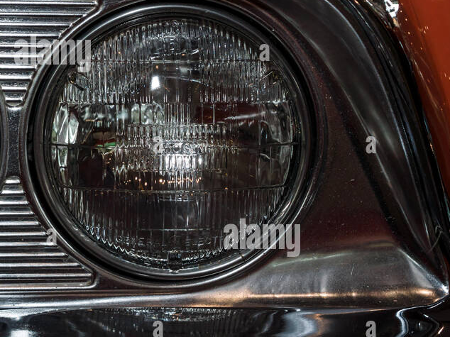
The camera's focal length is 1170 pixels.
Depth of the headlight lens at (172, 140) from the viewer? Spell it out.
Twenty-four inches

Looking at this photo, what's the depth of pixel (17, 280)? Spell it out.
Twenty-four inches

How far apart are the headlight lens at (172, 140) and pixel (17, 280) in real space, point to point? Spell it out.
Four inches

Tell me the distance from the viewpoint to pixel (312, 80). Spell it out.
Twenty-four inches

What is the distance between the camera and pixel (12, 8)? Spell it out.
Twenty-four inches

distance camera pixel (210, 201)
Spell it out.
Twenty-four inches

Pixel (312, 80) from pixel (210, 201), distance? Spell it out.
Three inches

